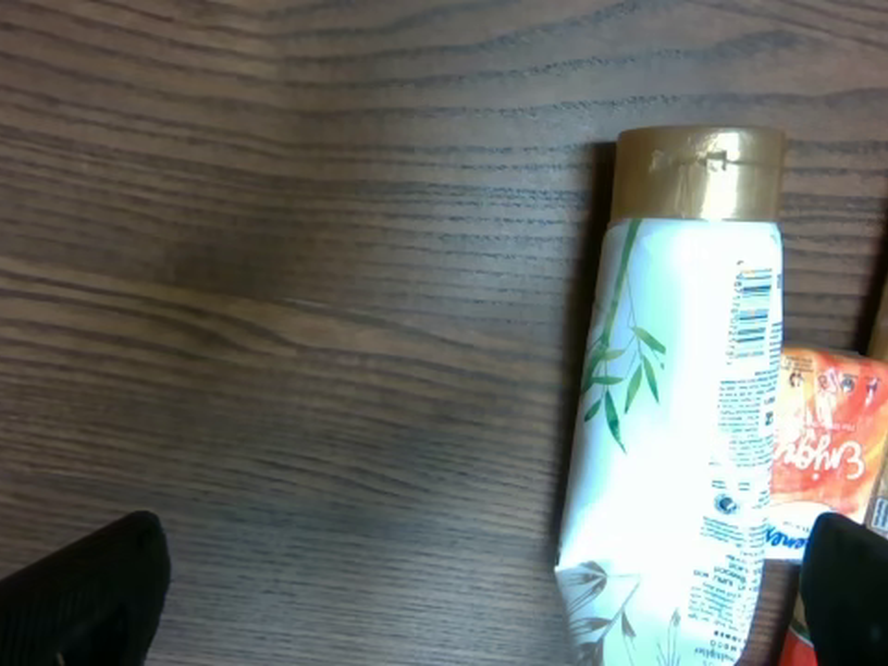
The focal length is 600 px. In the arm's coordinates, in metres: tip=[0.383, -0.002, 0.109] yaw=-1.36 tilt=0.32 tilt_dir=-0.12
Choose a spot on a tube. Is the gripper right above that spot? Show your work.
Tube: at (678, 407)
Going straight down, the gripper lands at: (439, 378)
Error right in the picture: about 0.067 m
Error up in the picture: about 0.000 m
Picture right, in the arm's axes = (cos(yaw), sin(yaw)) = (cos(-1.36), sin(-1.36)) = (0.209, -0.978)
Picture up, in the arm's axes = (-sin(yaw), cos(yaw)) = (0.978, 0.209)
Move = error right * picture right + error up * picture up = 0.067 * (0.209, -0.978) + 0.000 * (0.978, 0.209) = (0.014, -0.066) m
New position = tip + move = (0.383, -0.002) + (0.014, -0.066) = (0.397, -0.068) m
Distance to move = sqrt(0.014^2 + (-0.066)^2) = 0.067 m
Lined up (within 0.02 m)? 0.067 >= 0.02, so no
